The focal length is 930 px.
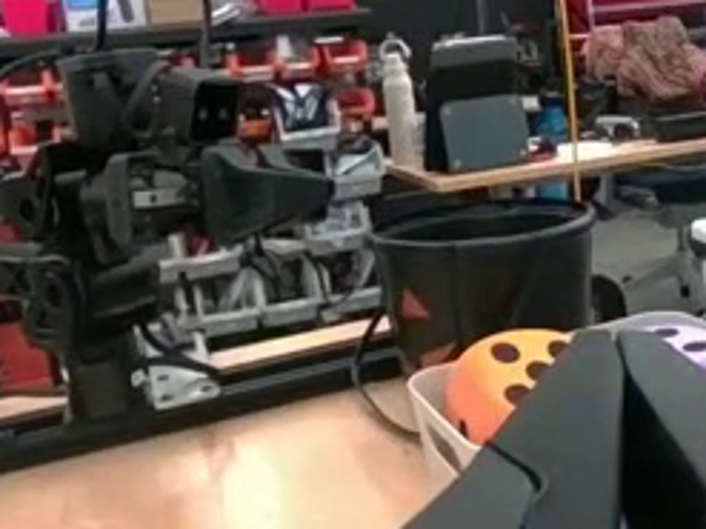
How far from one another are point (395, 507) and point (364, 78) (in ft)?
6.391

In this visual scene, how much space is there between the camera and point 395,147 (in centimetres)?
256.4

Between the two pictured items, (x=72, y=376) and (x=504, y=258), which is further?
(x=72, y=376)

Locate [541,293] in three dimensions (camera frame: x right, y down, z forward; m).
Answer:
(0.135, 0.020, 0.642)

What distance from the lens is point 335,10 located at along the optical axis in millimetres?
2316

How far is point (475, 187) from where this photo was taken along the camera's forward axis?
7.656ft

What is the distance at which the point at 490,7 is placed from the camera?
16.188 feet

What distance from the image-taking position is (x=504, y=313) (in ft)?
2.108

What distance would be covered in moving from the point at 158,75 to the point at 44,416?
30.5 cm

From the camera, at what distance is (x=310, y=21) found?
2291 millimetres

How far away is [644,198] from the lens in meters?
3.139

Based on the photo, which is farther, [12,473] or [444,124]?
[444,124]

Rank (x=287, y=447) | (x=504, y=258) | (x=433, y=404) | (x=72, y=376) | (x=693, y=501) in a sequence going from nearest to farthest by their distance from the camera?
(x=693, y=501) < (x=433, y=404) < (x=504, y=258) < (x=287, y=447) < (x=72, y=376)

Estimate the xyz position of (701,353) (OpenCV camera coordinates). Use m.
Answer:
(0.199, 0.051, 0.504)

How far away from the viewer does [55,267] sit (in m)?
0.707

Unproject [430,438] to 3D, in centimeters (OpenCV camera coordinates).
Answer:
(4.6, 9.8, 52.8)

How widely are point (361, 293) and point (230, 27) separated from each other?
74.1 centimetres

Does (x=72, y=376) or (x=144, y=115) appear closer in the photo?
(x=144, y=115)

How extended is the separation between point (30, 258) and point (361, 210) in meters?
1.735

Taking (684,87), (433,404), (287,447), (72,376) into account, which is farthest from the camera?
(684,87)

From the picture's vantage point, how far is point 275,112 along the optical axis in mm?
2313

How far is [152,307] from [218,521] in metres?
0.217

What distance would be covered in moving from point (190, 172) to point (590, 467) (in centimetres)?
56.1
